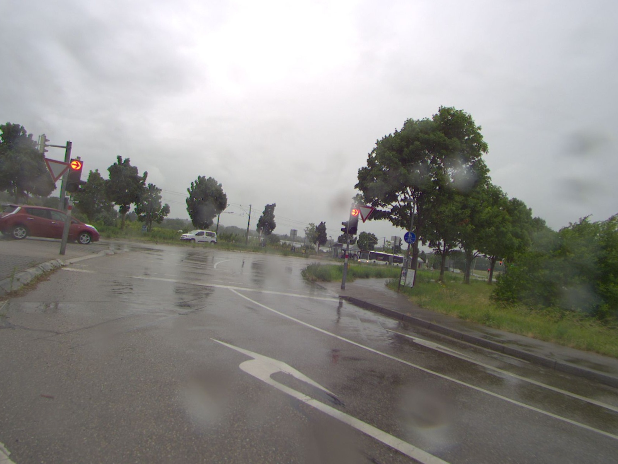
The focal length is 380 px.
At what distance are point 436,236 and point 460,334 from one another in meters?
19.7

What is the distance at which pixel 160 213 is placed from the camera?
65.1 meters

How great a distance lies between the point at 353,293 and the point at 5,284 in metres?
11.7

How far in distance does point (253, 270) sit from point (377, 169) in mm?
8814

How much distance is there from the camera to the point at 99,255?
15607 mm

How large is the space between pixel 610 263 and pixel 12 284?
19.8 meters

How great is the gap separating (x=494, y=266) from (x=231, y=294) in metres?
39.7

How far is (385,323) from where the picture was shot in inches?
384

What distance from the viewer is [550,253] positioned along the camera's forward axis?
59.5 feet

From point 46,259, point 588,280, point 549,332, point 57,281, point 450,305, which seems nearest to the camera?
point 57,281

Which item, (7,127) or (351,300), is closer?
(351,300)

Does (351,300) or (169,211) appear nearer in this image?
(351,300)

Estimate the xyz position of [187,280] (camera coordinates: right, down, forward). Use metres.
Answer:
(-3.90, 1.50, 12.16)

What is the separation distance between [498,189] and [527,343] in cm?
2956

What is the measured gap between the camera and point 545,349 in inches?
344

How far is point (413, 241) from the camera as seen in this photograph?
19.2 metres

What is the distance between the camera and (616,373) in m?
7.08

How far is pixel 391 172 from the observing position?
19.7 m

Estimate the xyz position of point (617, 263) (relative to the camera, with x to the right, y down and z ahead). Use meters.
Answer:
(12.62, 1.26, 15.66)

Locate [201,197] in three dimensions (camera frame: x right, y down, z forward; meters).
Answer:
(-14.90, -4.65, 52.82)

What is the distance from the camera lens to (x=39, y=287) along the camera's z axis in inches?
305

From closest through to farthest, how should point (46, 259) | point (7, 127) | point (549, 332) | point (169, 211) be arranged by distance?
point (549, 332) < point (46, 259) < point (7, 127) < point (169, 211)
